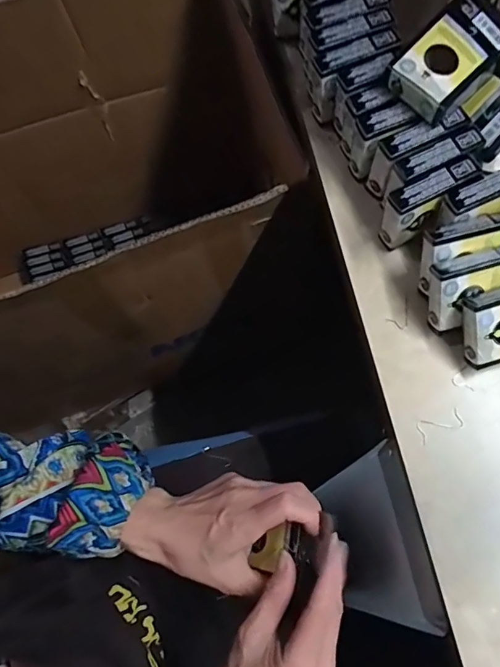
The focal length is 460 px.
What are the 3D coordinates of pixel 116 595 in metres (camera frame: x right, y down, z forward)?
(-0.120, 0.239, 0.412)

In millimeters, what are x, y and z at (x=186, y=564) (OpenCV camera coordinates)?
(-46, 172, 334)

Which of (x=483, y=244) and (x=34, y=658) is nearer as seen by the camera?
(x=34, y=658)

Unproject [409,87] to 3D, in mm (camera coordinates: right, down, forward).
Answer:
(121, -181, 357)

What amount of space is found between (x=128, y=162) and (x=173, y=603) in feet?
2.311

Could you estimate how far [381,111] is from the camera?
37.4 centimetres

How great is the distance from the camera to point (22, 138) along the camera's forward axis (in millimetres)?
763

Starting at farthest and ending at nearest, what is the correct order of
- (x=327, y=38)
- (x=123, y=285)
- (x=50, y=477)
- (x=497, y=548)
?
(x=123, y=285)
(x=327, y=38)
(x=50, y=477)
(x=497, y=548)

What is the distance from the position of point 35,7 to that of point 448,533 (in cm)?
72.3

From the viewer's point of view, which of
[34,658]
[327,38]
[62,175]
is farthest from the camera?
[62,175]

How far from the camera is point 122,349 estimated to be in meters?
0.678

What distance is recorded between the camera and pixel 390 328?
37.5cm

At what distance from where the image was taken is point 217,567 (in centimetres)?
32.8

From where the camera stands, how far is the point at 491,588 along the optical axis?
1.009 feet

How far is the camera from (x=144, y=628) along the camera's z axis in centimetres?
39.7

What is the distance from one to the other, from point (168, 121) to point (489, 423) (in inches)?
27.51

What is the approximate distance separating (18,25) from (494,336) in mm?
656

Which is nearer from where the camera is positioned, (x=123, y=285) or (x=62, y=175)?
(x=123, y=285)

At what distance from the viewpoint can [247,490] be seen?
34.5 cm

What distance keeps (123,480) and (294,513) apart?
139 millimetres

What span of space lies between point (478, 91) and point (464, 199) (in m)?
0.103

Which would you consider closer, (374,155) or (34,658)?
(34,658)

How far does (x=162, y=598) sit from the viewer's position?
0.512m
